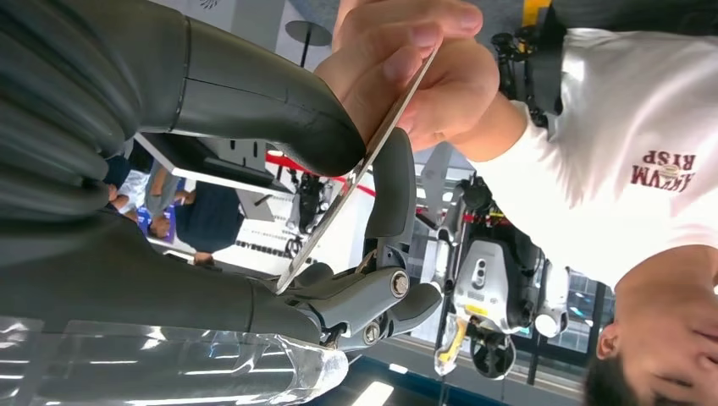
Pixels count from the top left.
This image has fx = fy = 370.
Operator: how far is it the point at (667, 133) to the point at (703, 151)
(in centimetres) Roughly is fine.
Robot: 5 centimeters
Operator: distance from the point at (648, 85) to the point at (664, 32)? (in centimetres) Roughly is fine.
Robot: 15 centimeters
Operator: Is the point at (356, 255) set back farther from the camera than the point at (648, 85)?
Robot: yes
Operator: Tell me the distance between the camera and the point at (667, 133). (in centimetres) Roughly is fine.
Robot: 58 centimeters
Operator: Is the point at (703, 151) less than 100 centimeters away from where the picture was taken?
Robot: yes
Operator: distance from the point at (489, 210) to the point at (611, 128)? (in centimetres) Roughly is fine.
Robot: 124 centimeters
